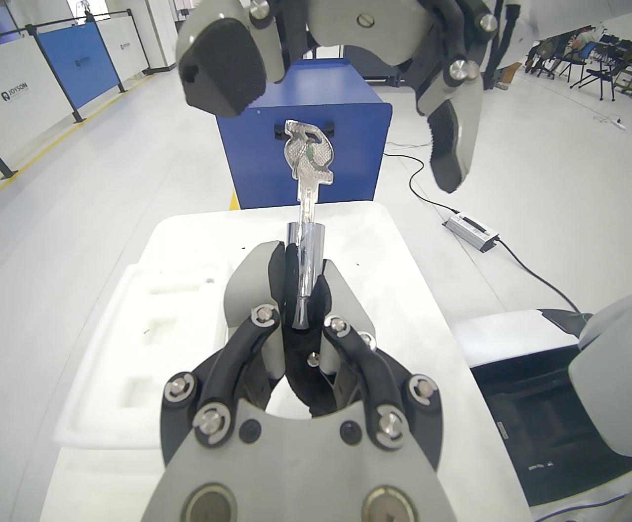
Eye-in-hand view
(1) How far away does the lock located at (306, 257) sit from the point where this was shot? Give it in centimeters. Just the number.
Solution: 10.7
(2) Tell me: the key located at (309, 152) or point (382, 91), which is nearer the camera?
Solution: key located at (309, 152)
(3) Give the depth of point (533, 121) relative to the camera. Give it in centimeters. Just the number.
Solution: 257.5
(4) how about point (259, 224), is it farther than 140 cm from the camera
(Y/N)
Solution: N
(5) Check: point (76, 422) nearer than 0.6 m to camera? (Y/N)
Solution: Y
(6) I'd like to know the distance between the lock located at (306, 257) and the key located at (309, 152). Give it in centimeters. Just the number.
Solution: 5.3
